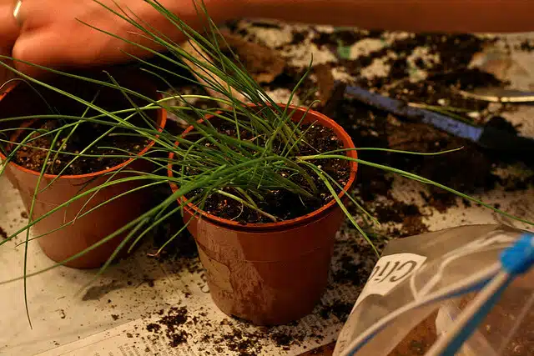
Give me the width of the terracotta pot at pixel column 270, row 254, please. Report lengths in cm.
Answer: 13.0 centimetres.
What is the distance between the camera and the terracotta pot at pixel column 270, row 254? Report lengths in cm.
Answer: 52.0 centimetres.
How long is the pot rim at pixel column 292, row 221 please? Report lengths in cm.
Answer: 11.2 centimetres.
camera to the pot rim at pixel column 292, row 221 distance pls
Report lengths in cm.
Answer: 50.8 centimetres.
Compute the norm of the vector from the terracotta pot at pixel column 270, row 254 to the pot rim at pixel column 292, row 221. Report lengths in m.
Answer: 0.028 metres.
